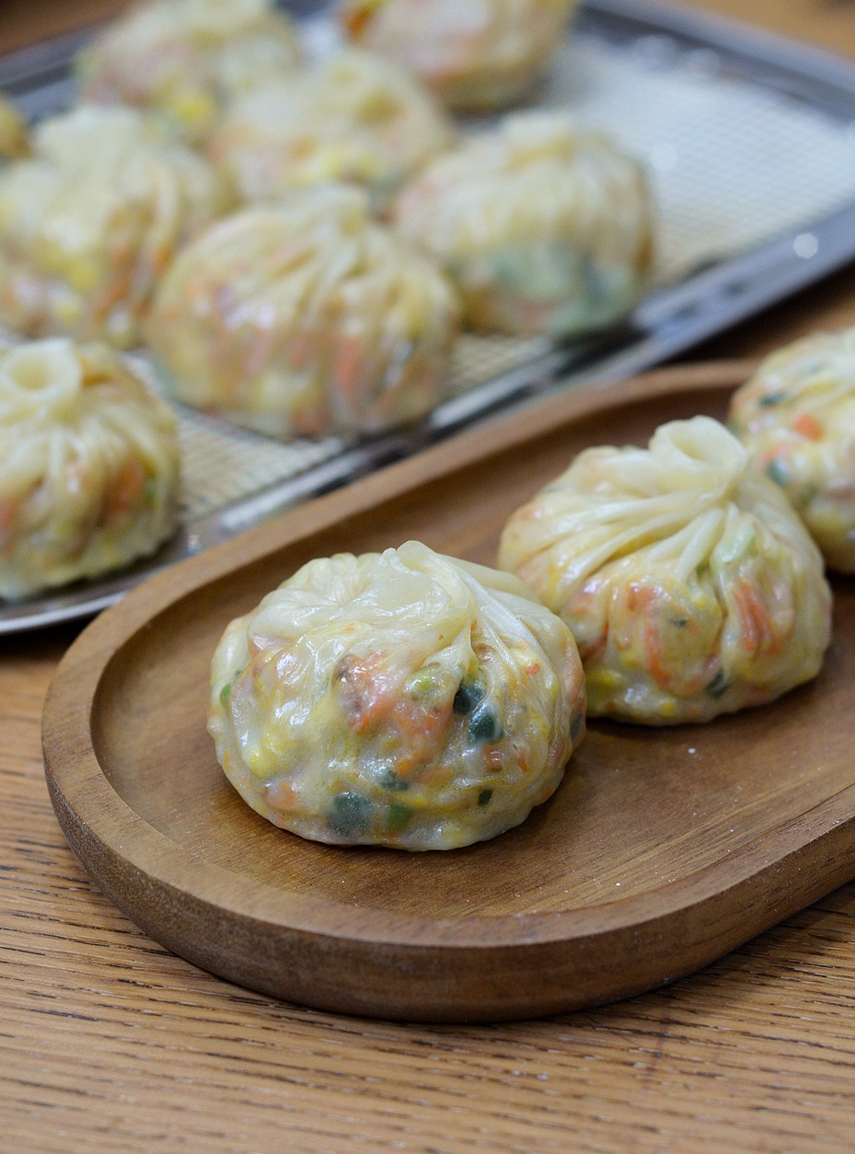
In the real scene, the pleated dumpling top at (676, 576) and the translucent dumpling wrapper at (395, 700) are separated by 6.4 cm, point to point.
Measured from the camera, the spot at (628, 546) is 39.7 cm away.
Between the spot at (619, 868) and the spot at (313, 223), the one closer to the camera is the spot at (619, 868).
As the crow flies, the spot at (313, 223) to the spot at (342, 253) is 1.4 cm.
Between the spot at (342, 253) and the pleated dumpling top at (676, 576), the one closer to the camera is the pleated dumpling top at (676, 576).
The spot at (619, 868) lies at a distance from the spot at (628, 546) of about 6.5 cm.
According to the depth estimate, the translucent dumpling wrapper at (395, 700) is 35.8 cm from the camera.
